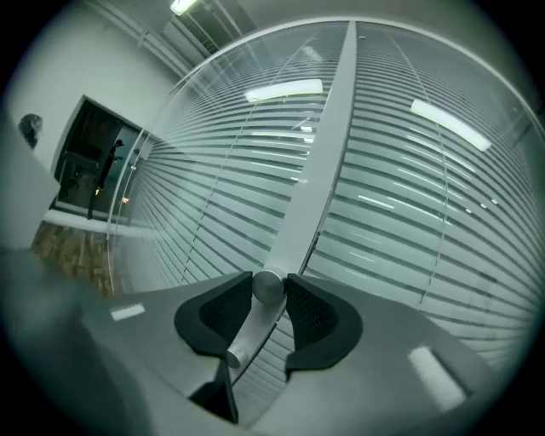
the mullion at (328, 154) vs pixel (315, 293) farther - the mullion at (328, 154)
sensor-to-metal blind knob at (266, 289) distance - 0.101 m
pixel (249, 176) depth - 0.188 m
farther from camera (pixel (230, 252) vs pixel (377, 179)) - pixel (230, 252)
